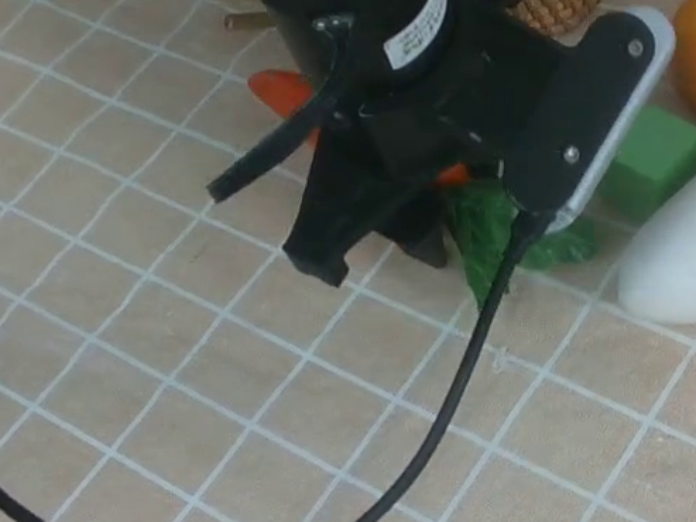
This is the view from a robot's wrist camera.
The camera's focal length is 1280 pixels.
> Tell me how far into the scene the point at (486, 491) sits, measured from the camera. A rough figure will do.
49 cm
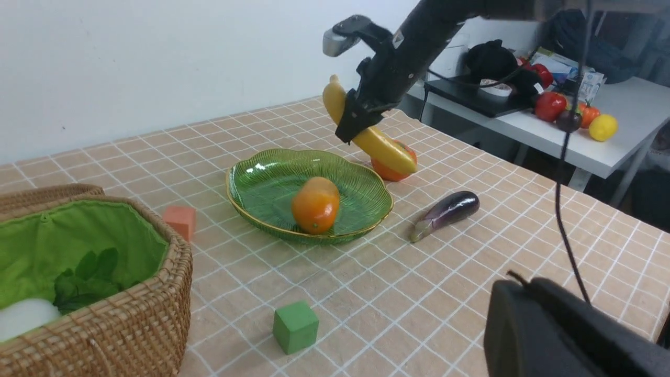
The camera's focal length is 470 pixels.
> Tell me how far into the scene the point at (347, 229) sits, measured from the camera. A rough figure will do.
72 cm
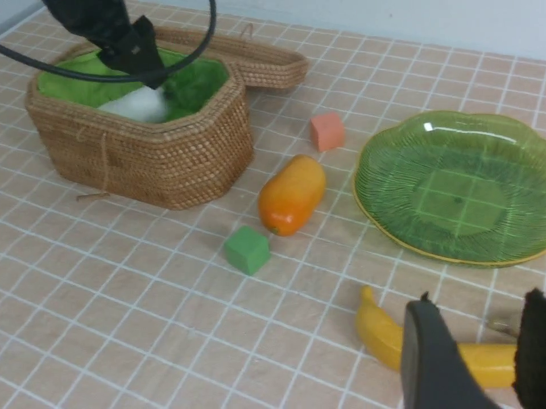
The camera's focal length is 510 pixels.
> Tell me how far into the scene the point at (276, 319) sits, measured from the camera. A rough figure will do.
53 cm
